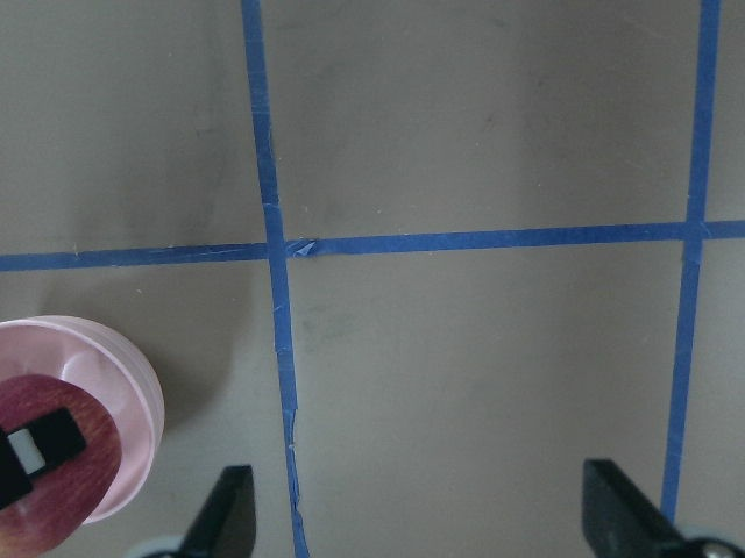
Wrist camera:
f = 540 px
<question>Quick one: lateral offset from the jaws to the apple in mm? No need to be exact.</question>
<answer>152 left</answer>
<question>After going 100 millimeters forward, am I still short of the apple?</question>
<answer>no</answer>
